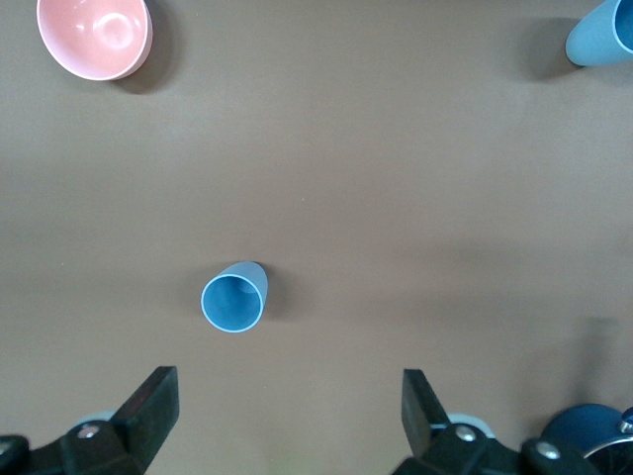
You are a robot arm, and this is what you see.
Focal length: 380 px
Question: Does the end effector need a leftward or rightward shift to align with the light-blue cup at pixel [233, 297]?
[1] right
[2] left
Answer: 2

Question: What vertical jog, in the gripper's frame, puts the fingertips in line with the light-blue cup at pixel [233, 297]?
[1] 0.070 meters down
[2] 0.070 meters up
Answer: 1

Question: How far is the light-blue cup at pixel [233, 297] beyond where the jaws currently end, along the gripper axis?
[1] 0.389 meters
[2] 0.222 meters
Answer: 1

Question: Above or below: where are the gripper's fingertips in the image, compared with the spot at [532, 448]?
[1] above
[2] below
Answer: 1

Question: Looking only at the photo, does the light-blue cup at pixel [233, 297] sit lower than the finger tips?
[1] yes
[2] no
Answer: 2

